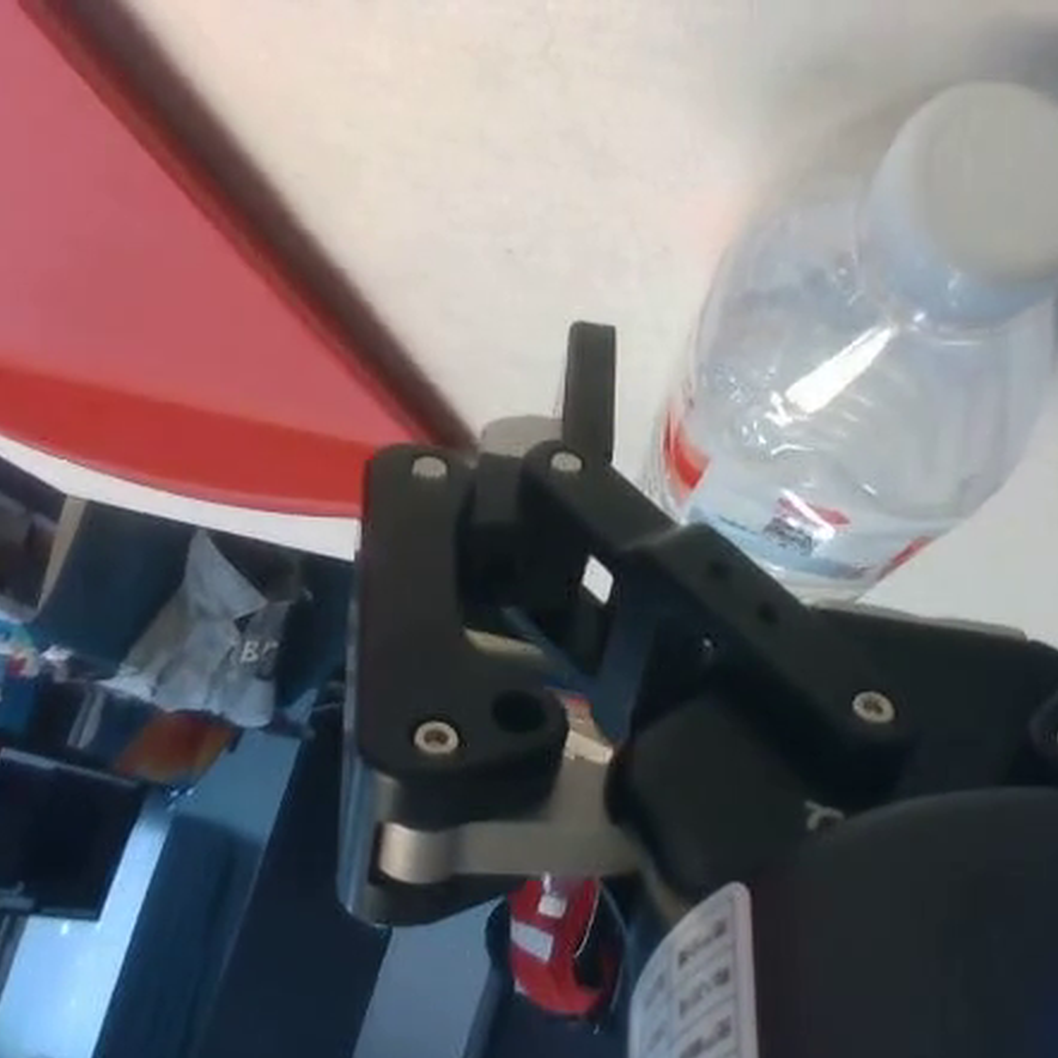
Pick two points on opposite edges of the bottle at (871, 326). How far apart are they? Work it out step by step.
Actual span ≈ 6.4 cm
Edges: (719, 265), (1041, 394)
Span in pixels = √((1041 - 719)² + (394 - 265)²) = 347 px
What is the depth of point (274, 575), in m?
2.114
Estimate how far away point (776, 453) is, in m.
0.262
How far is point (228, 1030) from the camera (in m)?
4.779
